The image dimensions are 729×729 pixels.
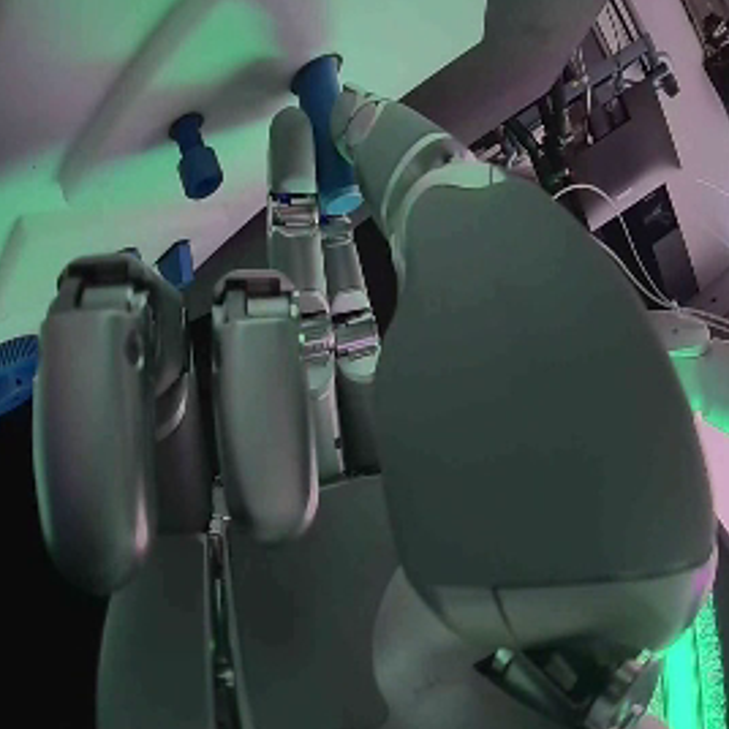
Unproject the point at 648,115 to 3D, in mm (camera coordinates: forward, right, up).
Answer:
(947, 1055, 689)

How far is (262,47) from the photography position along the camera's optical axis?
0.088m

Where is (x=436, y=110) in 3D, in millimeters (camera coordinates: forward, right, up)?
(270, 59, 169)

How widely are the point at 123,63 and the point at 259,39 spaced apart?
3.9 cm

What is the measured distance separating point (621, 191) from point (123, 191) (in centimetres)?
150.2

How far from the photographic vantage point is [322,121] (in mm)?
116

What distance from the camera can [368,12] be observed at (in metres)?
0.103

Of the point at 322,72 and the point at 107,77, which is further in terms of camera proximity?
the point at 322,72

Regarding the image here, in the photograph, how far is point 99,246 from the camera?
0.441 feet

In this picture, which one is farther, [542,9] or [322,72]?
[542,9]

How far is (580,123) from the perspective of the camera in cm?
106.6

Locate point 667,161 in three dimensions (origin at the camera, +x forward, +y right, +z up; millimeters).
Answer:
(964, 1128, 547)

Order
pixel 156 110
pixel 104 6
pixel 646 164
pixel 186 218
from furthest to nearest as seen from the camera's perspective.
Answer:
pixel 646 164 > pixel 186 218 > pixel 156 110 > pixel 104 6

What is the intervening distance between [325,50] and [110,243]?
0.375 feet

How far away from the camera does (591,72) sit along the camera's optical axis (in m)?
0.964

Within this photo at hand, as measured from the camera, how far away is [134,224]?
0.137 meters

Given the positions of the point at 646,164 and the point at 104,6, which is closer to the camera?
the point at 104,6

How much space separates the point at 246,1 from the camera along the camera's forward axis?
0.069 metres

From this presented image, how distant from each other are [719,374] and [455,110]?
384 millimetres

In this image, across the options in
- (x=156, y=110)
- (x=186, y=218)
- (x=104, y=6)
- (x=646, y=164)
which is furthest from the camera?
(x=646, y=164)

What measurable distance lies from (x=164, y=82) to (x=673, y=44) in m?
3.209

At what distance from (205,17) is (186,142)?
37mm

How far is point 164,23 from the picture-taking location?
6.5 cm
